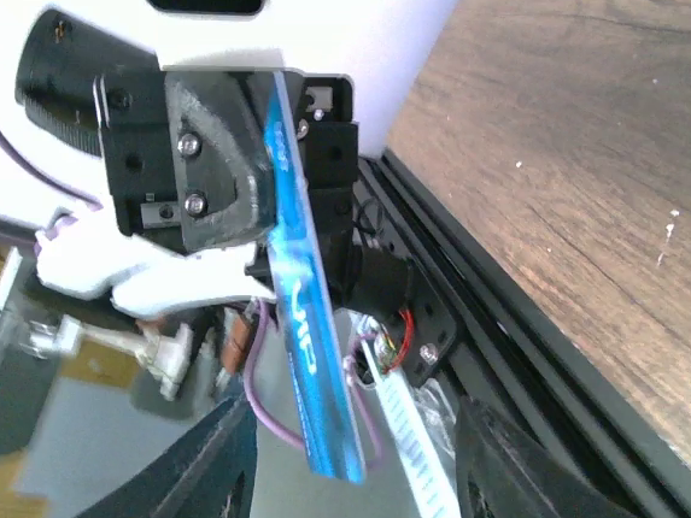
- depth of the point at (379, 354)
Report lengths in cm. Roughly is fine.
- approx. 46 cm
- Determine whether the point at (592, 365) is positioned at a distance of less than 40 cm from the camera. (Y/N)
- Y
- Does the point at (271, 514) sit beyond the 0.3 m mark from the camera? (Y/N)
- Y
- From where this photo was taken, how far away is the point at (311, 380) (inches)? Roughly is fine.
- approx. 4 in
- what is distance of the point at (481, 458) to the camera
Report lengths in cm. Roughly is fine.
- approx. 8 cm
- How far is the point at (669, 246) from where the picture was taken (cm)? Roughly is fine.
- approx. 25 cm
